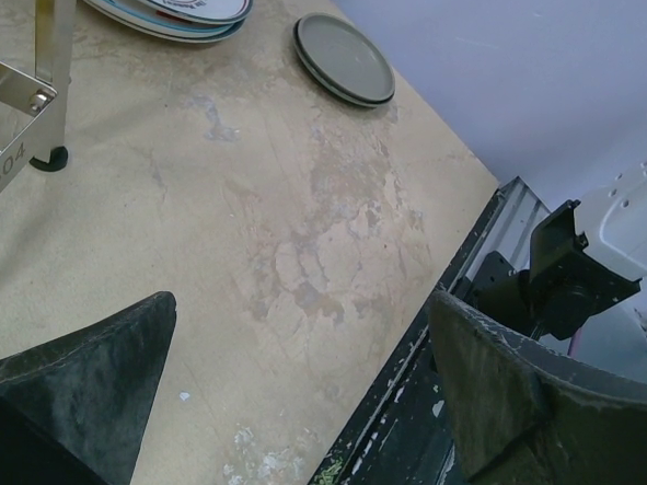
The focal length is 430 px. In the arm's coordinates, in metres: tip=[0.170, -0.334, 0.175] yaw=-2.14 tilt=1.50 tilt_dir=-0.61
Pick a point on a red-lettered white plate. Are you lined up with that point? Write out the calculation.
Red-lettered white plate: at (221, 2)
Where the gripper would land if lowered straight down: (180, 410)
Offset right in the picture ≈ -0.048 m (measured in the arm's xy plane; from this camera angle, the point appears right of the landing spot)
Offset up in the picture ≈ 0.387 m
Picture right, in the arm's axes = (cos(yaw), sin(yaw)) = (cos(-2.14), sin(-2.14)) = (-0.539, -0.842)
Picture up, in the arm's axes = (-sin(yaw), cos(yaw)) = (0.842, -0.539)
Move = offset right × picture right + offset up × picture up = -0.048 × (-0.539, -0.842) + 0.387 × (0.842, -0.539) = (0.352, -0.168) m
Target = tip + move = (0.170, -0.334) + (0.352, -0.168) = (0.522, -0.502) m
Distance to move = √(0.352² + (-0.168)²) = 0.390 m
Lined up (within 0.02 m)? 0.390 ≥ 0.02, so no
